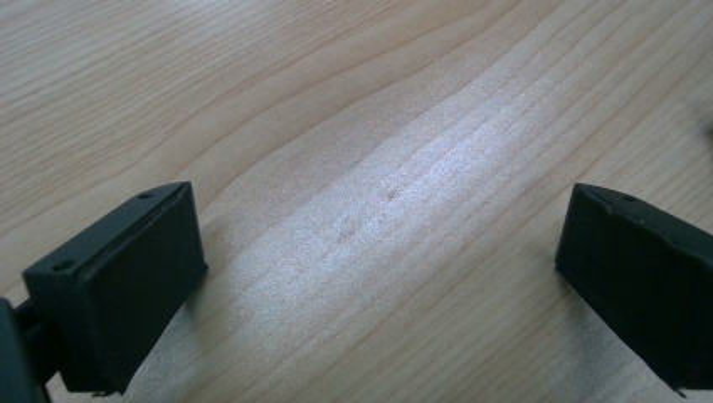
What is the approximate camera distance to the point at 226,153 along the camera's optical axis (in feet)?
0.356

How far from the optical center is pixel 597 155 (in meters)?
0.112

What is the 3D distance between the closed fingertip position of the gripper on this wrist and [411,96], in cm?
3.8

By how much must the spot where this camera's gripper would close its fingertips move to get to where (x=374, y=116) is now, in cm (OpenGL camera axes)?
(-0.4, 2.9, -0.3)

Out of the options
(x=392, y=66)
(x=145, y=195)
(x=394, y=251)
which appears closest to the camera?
(x=145, y=195)

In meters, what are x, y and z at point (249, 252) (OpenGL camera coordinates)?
(-0.028, -0.014, -0.097)

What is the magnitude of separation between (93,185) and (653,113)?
0.573ft

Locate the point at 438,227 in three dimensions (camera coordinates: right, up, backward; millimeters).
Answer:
(23, -7, -101)

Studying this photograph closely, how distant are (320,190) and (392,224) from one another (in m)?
0.023

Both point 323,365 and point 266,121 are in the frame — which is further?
point 266,121

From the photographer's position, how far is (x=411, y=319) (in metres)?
0.091

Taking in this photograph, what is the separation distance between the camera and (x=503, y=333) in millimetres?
90

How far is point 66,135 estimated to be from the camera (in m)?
0.110

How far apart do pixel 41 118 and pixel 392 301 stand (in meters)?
0.120

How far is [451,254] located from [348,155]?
0.135 feet

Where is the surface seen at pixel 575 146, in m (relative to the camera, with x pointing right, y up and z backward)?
(0.068, 0.017, -0.113)

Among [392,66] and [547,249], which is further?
[392,66]

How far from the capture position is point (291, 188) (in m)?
0.104

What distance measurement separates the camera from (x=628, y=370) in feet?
0.288

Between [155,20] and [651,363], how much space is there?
16.9cm

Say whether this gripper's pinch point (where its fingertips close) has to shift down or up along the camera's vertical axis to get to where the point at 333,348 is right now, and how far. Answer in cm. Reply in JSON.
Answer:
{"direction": "down", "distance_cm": 3.4}

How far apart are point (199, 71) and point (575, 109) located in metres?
0.124

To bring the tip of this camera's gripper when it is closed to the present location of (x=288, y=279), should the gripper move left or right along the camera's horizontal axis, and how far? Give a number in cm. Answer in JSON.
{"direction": "left", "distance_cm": 2.7}

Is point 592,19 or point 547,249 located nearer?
point 547,249

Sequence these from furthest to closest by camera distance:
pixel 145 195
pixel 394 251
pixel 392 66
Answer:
pixel 392 66
pixel 394 251
pixel 145 195

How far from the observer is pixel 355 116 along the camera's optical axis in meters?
0.115

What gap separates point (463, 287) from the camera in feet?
0.311
